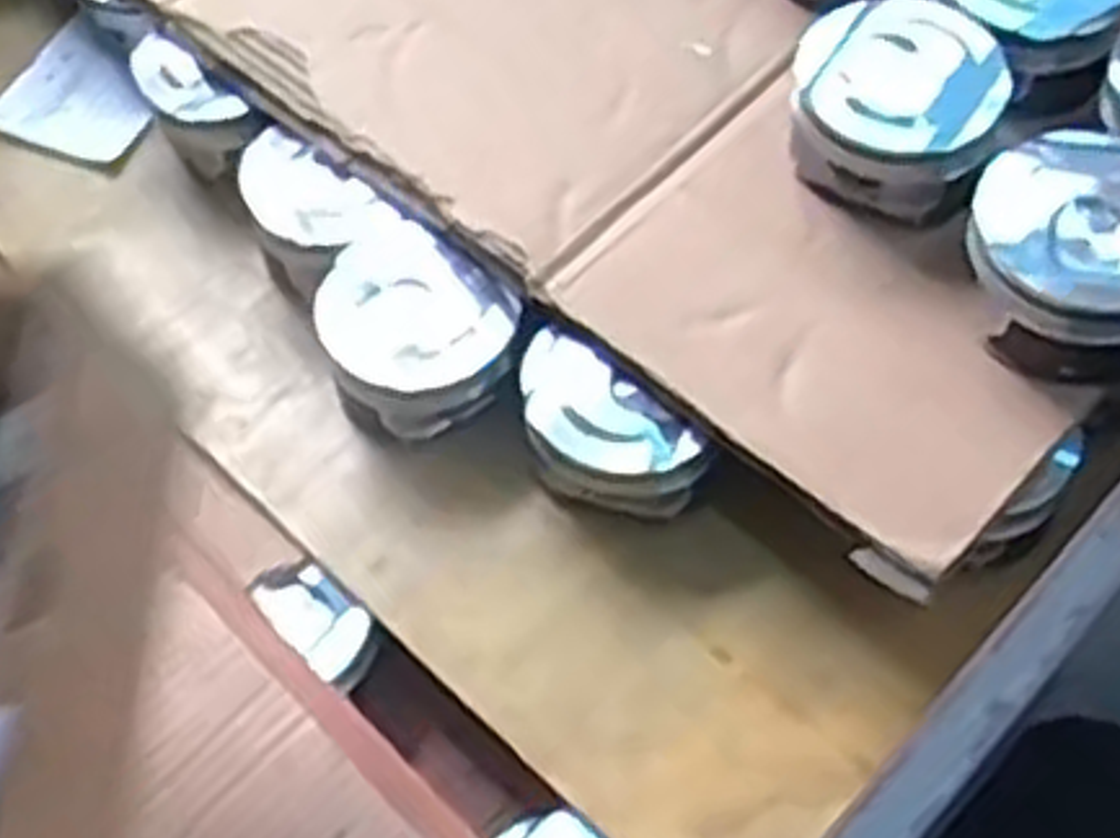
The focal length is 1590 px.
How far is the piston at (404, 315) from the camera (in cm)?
69.3
